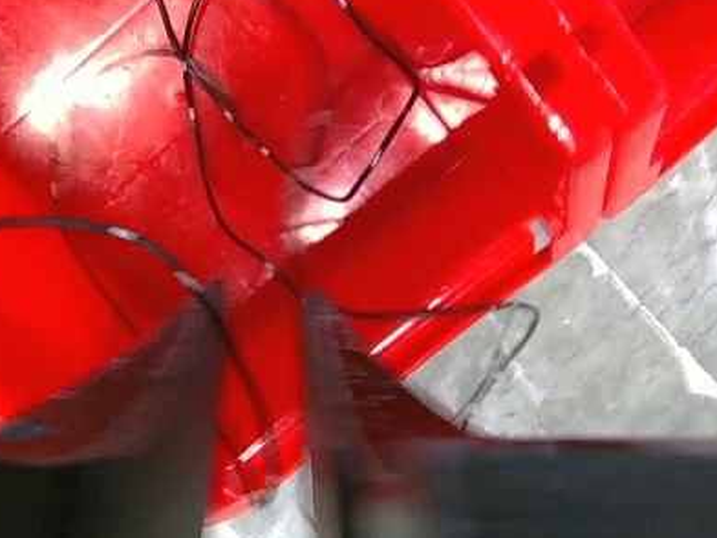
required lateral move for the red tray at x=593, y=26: right
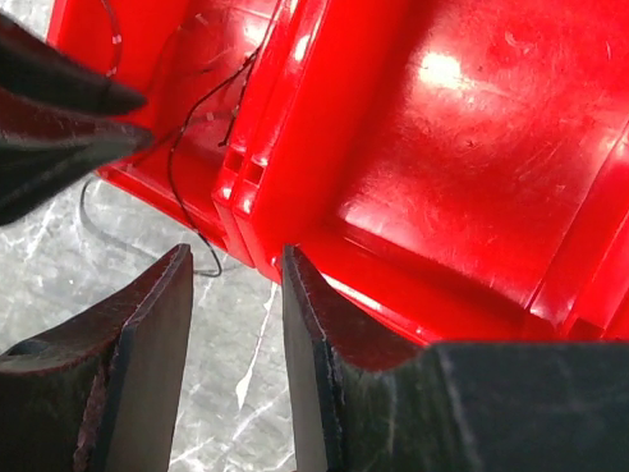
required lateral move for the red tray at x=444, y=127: right
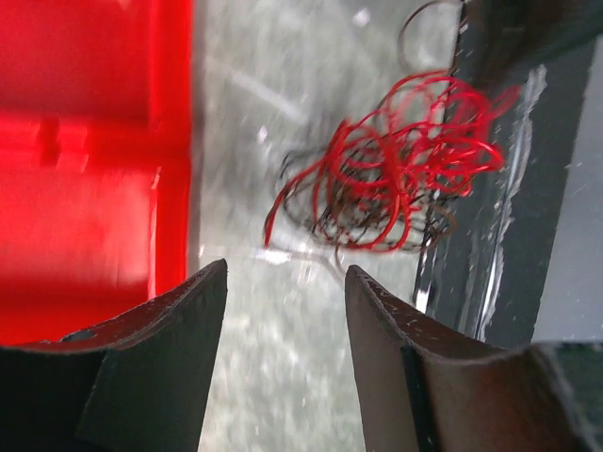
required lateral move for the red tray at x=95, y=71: left
